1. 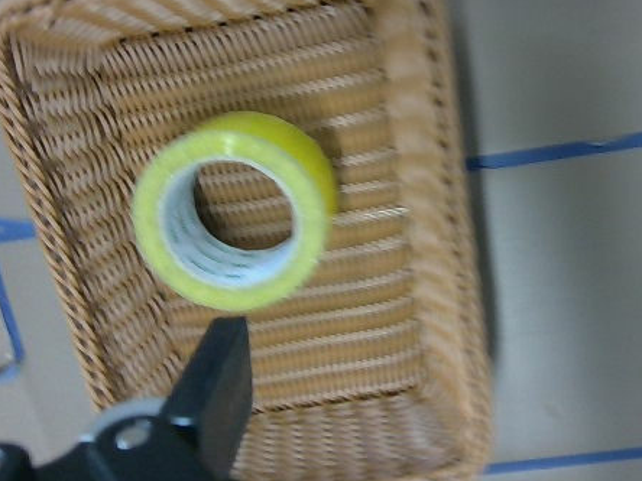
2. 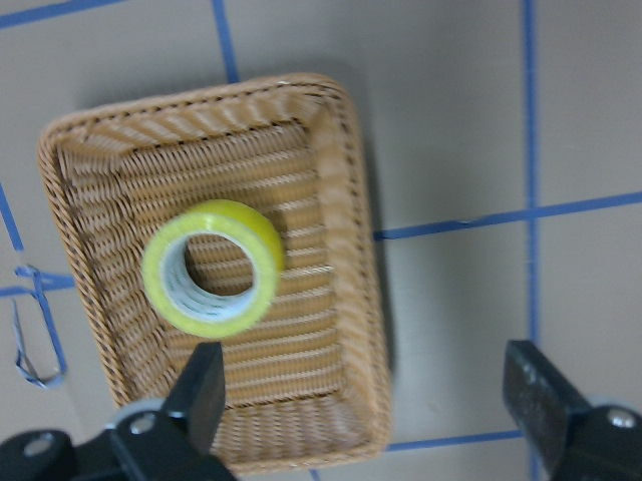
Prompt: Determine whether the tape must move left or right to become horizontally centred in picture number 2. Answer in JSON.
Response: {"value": "right"}

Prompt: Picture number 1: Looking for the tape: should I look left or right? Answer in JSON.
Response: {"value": "left"}

